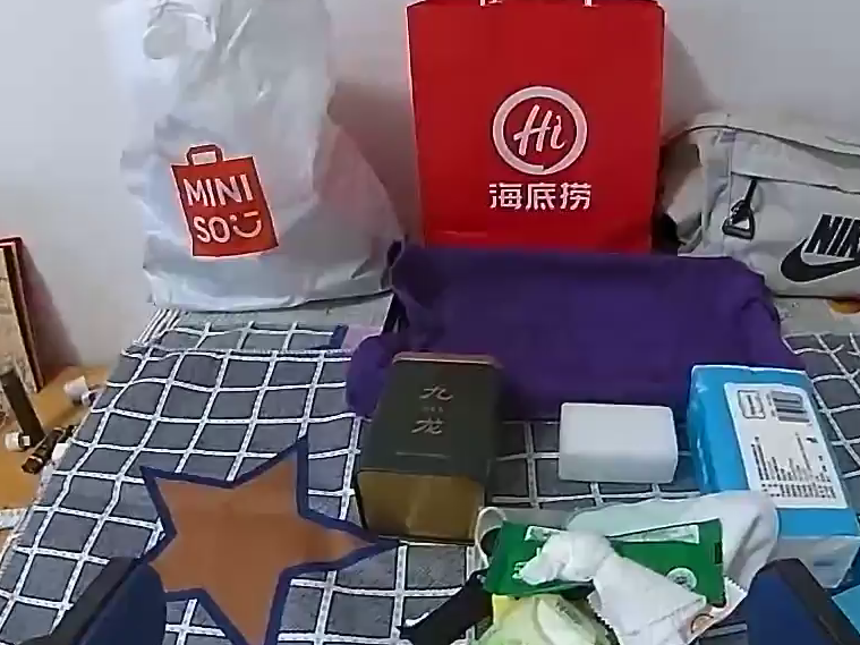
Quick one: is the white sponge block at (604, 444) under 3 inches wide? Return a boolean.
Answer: true
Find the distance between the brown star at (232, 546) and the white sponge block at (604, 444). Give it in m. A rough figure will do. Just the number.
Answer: 0.26
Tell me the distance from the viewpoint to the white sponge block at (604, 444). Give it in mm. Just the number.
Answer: 461
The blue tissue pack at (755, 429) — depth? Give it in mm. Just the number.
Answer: 425
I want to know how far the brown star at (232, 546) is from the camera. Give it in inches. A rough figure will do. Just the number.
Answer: 17
